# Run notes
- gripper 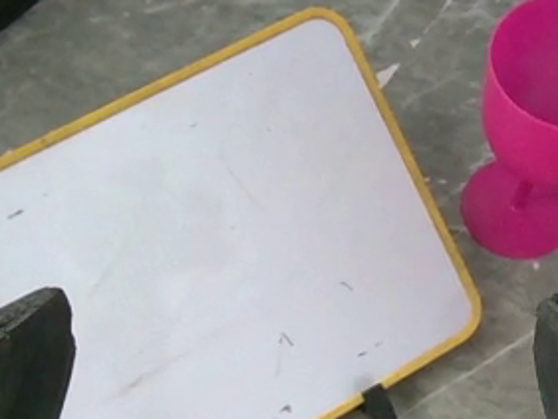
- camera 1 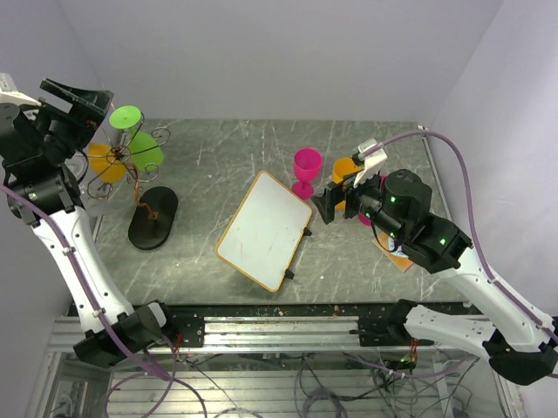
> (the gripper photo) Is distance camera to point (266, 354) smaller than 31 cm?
No
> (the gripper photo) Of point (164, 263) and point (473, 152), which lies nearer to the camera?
It looks like point (164, 263) is nearer.
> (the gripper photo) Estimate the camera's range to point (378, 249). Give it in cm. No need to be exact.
It's 44 cm away.
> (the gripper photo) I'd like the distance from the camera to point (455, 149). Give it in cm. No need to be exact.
It's 54 cm away.
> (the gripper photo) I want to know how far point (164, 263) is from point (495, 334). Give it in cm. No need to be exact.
21 cm or so.
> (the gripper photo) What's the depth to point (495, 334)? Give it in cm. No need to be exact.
It's roughly 48 cm from the lens.
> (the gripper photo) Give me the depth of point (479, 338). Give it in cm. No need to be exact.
Roughly 48 cm from the viewpoint.
